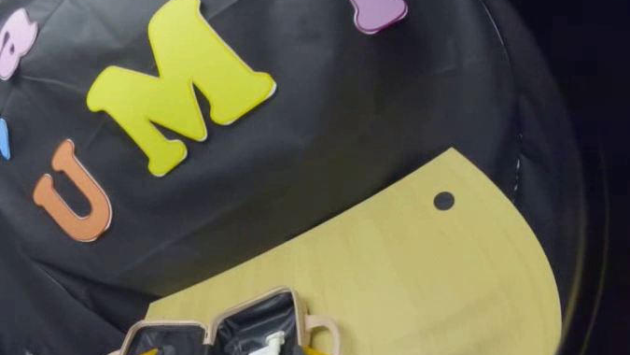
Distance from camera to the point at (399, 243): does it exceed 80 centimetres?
Nope.
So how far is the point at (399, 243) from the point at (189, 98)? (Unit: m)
About 0.541 metres.
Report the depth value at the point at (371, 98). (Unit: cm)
About 55.7 centimetres.
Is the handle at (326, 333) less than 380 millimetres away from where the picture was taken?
Nope.
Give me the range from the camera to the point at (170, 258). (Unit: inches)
About 29.7 inches.
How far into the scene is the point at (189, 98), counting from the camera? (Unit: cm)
About 56.4 centimetres.
